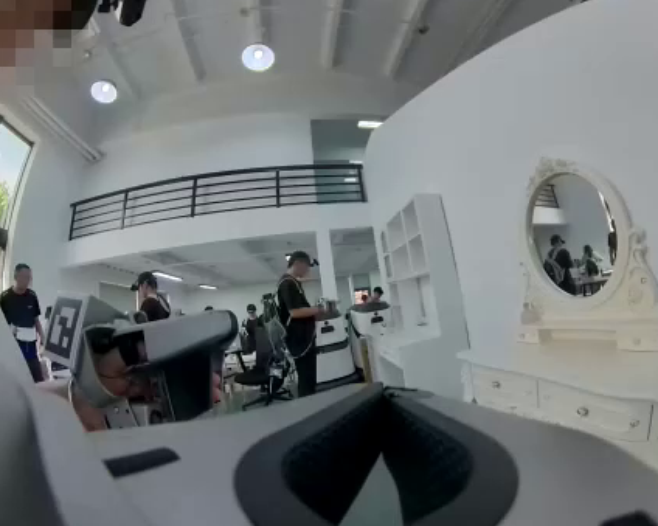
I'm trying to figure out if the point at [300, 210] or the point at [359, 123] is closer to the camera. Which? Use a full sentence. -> In the depth comparison of the point at [300, 210] and the point at [359, 123], the closer one is the point at [300, 210].
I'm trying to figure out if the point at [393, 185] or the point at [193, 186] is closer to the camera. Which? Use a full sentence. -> In the depth comparison of the point at [393, 185] and the point at [193, 186], the closer one is the point at [393, 185].
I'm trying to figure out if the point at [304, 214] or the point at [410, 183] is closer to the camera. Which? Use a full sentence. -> In the depth comparison of the point at [304, 214] and the point at [410, 183], the closer one is the point at [410, 183].
